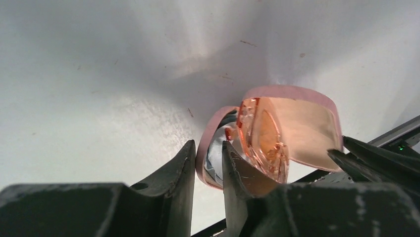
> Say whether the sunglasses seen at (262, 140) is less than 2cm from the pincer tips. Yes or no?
no
